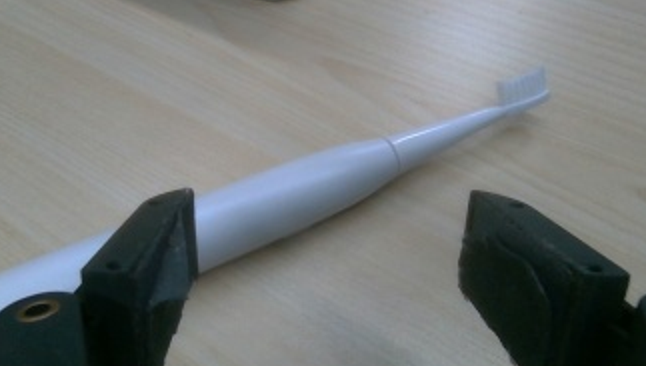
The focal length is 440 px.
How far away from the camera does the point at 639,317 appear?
0.220ft

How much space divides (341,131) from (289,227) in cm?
5.8

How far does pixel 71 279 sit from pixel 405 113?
0.493 ft

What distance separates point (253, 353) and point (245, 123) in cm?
10.1

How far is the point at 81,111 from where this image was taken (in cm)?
19.6

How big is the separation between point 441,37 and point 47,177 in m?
0.20

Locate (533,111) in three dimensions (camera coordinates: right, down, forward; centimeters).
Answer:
(9.5, -3.3, 20.5)

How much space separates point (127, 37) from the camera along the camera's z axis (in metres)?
0.23

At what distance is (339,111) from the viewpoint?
0.662ft

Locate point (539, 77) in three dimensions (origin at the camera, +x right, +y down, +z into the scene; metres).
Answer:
(0.092, -0.045, 0.193)

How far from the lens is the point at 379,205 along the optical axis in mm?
174

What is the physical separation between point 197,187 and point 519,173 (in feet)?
0.44

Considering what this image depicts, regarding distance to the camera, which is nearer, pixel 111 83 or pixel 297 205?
pixel 297 205

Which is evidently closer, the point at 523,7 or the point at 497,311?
the point at 497,311

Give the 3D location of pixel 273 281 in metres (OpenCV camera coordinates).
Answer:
(-0.018, 0.035, 0.155)

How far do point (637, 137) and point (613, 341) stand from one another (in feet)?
0.53

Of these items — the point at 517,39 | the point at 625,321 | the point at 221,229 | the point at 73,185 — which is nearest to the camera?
the point at 625,321

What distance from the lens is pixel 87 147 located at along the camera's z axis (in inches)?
7.28

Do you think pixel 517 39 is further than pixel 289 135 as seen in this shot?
Yes

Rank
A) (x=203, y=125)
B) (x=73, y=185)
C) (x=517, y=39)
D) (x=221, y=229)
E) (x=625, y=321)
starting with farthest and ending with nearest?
(x=517, y=39), (x=203, y=125), (x=73, y=185), (x=221, y=229), (x=625, y=321)

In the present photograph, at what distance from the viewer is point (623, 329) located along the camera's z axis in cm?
7.0

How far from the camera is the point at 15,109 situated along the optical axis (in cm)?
19.6

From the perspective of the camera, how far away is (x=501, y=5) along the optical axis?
249mm
